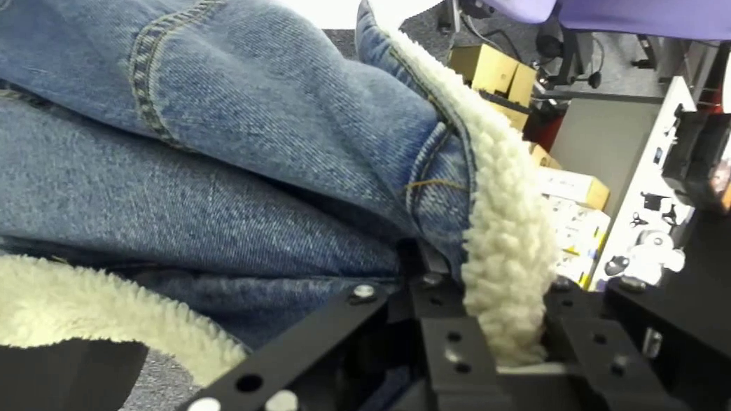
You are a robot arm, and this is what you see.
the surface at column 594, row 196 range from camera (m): 1.9
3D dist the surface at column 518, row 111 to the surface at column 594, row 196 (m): 0.6
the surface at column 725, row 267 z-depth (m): 2.0
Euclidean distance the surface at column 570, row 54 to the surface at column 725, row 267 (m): 1.1
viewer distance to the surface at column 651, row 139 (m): 1.8
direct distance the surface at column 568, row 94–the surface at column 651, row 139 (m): 0.7
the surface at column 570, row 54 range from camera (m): 2.4
